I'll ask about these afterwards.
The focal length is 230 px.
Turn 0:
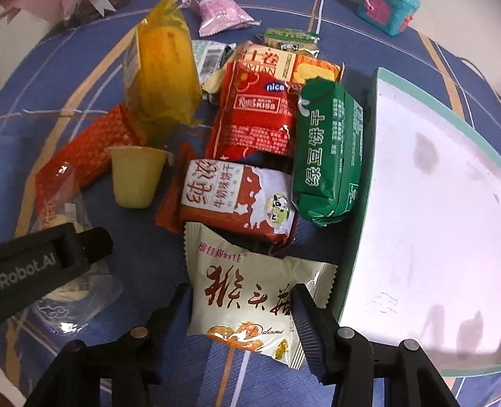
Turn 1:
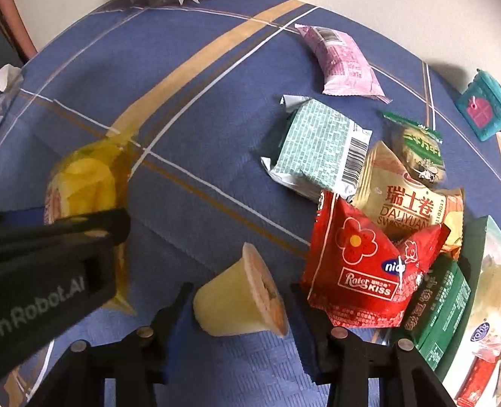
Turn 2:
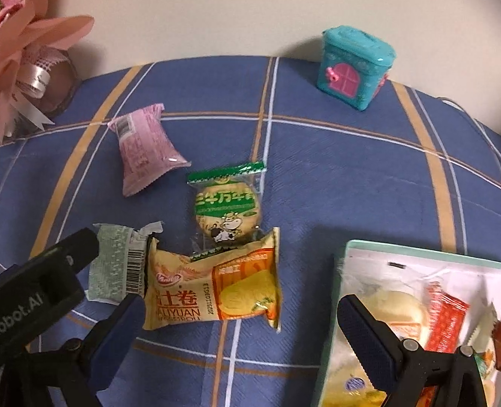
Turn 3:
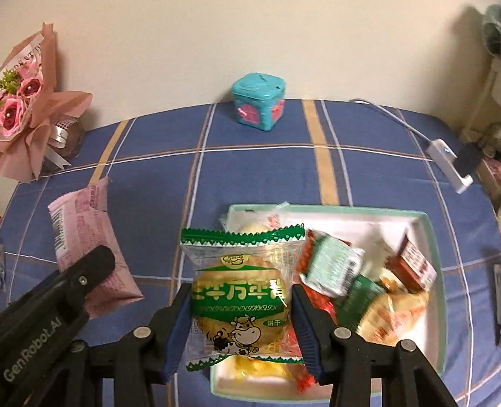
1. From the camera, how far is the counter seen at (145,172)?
15 inches
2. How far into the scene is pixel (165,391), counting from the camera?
8 inches
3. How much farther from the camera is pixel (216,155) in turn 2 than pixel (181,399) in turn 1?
5 inches
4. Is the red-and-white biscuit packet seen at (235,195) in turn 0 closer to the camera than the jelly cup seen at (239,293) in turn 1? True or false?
False
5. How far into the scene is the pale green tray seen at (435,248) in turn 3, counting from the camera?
10 inches
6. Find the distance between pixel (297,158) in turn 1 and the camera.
5 inches
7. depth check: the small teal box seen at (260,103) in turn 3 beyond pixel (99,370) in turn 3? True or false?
True
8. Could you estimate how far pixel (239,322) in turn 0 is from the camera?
4 inches
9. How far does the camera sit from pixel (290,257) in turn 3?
4 inches
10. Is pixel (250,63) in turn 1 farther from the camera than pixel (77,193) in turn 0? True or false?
True
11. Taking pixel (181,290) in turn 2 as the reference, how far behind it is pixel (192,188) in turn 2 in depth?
3 inches
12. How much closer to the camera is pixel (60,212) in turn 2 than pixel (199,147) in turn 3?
8 inches
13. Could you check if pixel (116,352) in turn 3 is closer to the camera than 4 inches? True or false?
True
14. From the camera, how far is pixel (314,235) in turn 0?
6 inches
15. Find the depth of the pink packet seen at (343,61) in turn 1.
6 inches
